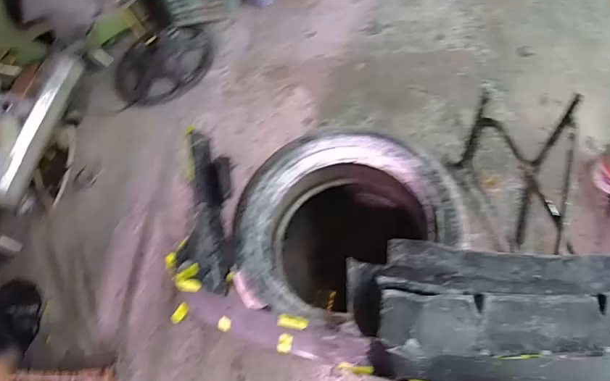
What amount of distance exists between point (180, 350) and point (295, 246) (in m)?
0.553

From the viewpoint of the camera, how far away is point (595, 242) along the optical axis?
142.3 centimetres

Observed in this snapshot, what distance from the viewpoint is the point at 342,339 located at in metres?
0.712

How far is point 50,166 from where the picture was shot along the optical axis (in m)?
1.793

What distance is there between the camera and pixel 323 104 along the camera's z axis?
1.780m

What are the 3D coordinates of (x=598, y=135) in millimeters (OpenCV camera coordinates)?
(1142, -271, 1472)

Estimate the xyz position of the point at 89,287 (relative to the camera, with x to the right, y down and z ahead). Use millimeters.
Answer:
(-892, 371, 1660)

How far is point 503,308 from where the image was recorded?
910 mm

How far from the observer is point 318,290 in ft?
4.718

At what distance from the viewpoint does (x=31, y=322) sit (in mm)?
1624

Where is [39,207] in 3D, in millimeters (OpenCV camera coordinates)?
(-1283, 29, 1898)

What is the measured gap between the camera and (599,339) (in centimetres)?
80.1

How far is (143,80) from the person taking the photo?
1901mm

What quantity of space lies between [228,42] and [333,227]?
1056 millimetres

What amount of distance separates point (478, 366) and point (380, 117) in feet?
3.773

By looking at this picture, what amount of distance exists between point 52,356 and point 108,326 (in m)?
0.350
